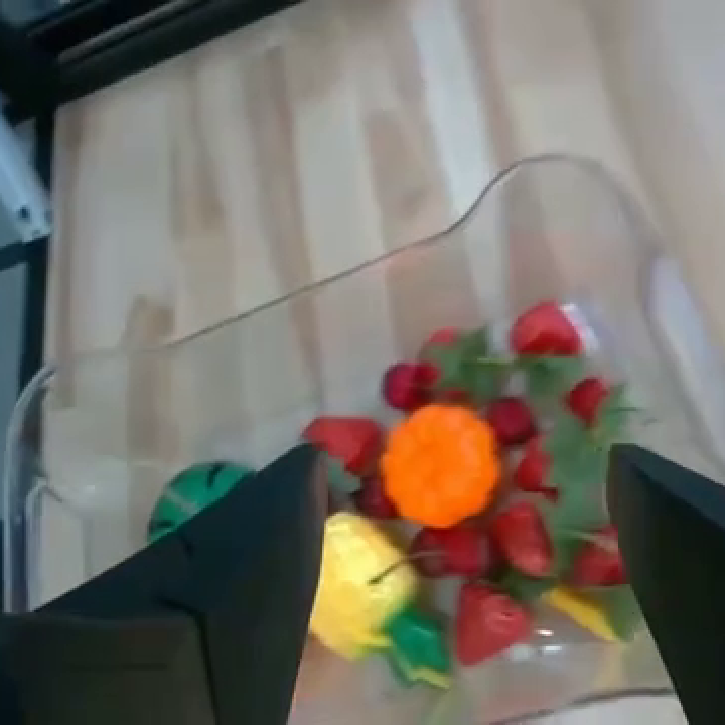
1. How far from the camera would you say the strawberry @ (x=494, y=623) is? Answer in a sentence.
The distance between the lens and the strawberry @ (x=494, y=623) is 25cm.
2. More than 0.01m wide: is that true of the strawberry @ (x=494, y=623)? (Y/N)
Y
